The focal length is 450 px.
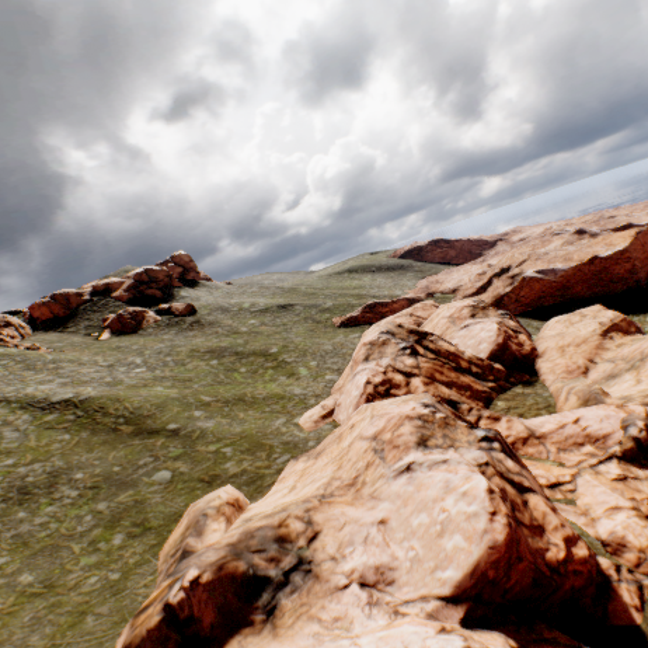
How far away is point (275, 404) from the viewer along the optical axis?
41.4m

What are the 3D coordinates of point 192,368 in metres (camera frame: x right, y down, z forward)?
(-14.83, 5.02, 52.73)

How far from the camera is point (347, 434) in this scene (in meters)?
28.8

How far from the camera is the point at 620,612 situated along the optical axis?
1826 cm

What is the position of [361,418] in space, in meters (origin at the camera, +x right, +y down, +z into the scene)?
(2.47, 6.05, 28.85)

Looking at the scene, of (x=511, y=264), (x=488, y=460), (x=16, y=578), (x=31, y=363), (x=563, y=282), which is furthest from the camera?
(x=511, y=264)

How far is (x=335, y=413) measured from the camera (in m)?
38.6

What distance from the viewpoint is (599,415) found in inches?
1203

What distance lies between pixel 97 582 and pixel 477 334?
124 ft

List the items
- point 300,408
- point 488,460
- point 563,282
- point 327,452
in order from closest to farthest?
point 488,460 → point 327,452 → point 300,408 → point 563,282

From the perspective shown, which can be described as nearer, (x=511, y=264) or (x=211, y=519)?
(x=211, y=519)

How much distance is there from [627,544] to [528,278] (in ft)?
154

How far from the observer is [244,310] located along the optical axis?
246 feet

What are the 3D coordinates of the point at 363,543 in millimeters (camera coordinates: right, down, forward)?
(1788, 9457, 19591)

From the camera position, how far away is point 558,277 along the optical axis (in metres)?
63.1

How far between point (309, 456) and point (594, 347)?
31517mm

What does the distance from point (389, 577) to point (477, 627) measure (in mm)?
3736

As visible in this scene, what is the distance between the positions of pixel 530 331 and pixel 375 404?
36.3 metres

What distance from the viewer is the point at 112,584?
73.4 ft

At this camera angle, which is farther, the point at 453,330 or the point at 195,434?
the point at 453,330

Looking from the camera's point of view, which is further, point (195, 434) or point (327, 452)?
point (195, 434)

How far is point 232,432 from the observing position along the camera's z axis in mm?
36298

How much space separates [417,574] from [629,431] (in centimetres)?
1953
